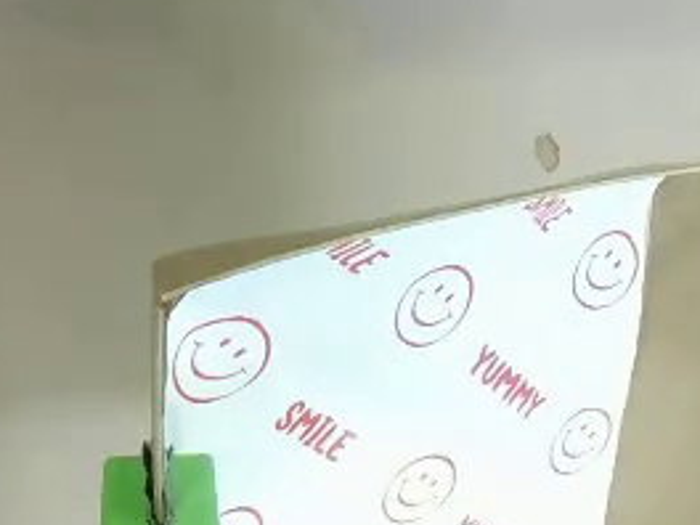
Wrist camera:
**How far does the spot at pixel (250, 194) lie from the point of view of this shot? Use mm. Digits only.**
342

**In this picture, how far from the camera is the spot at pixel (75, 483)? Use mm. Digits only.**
365

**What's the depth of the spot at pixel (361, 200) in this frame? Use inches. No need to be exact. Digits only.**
14

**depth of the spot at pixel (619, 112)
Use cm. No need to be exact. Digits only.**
38

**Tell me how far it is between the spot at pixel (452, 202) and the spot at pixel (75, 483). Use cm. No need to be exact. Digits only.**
18

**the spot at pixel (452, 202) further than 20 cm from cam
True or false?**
true

